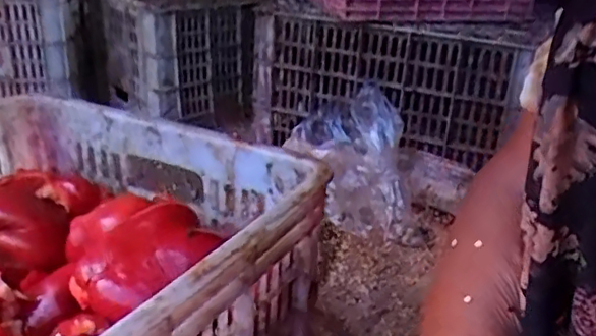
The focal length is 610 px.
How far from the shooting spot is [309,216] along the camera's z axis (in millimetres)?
444

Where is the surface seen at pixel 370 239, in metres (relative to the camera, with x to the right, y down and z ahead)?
(0.110, 0.108, 0.926)

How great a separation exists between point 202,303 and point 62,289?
172 mm

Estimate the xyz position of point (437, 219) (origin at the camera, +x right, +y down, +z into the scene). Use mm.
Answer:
(225, 83, 986)

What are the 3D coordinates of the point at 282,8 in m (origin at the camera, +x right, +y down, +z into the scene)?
(-0.027, -0.274, 1.052)

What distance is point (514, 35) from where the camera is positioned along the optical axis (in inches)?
35.75

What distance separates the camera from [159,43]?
118.8cm

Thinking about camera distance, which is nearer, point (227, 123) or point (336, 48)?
point (336, 48)

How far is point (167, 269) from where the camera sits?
1.376 feet

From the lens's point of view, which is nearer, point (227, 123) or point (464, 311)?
point (464, 311)

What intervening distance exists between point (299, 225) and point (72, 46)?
1.066 metres

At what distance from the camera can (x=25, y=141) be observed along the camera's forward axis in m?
0.624

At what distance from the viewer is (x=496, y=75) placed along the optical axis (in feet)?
3.035

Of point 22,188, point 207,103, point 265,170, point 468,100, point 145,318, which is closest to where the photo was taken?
point 145,318

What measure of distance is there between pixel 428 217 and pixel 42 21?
0.858 m

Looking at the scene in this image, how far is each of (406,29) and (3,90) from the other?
0.886 metres

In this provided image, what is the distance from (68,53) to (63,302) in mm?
986

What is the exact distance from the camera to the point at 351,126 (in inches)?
39.97

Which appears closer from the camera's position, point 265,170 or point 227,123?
point 265,170

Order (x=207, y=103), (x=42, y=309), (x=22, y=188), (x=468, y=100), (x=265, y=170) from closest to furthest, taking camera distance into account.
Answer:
(x=42, y=309)
(x=265, y=170)
(x=22, y=188)
(x=468, y=100)
(x=207, y=103)

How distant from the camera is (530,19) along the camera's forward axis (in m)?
1.013

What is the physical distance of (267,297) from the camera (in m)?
0.440

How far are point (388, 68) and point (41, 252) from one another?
2.085 ft
